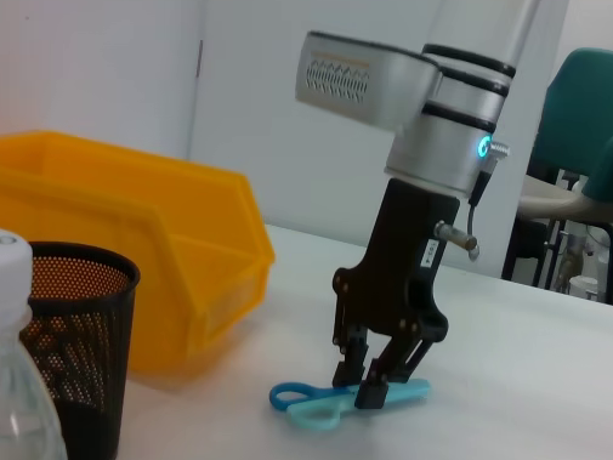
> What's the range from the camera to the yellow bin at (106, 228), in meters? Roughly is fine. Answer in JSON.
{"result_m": 0.46}
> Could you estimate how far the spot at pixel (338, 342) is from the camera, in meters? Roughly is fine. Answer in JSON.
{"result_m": 0.49}
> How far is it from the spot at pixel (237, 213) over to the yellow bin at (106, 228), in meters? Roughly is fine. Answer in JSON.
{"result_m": 0.13}
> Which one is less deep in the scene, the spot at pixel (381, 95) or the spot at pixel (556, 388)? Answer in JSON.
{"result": "spot at pixel (381, 95)"}
